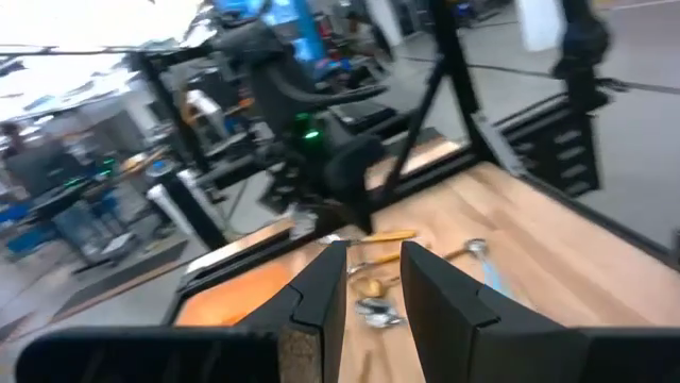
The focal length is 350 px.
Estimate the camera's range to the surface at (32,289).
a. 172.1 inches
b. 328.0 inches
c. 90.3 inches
a.
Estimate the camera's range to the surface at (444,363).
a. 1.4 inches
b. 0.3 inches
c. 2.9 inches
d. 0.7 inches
c.
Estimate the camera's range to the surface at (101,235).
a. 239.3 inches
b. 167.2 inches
b.
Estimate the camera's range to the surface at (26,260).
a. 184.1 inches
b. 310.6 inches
a.
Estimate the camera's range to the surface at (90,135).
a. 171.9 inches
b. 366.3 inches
a.
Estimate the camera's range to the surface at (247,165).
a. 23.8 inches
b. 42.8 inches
b.
